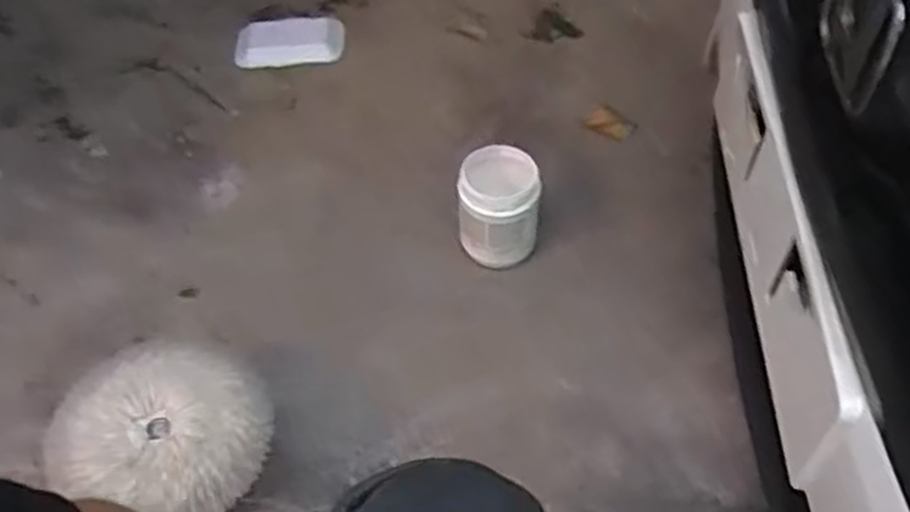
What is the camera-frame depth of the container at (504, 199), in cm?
104.6
